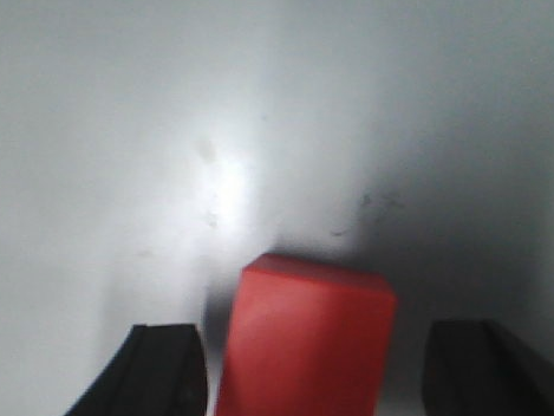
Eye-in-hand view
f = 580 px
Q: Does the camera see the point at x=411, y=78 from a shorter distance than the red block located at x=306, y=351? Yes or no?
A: No
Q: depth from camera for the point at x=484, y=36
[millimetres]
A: The depth is 154 millimetres.
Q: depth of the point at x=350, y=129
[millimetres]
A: Estimated at 158 millimetres.
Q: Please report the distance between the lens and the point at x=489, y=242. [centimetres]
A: Around 15 centimetres.
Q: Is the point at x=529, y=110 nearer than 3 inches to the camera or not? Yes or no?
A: No
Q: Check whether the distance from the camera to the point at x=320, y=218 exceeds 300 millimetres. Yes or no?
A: No
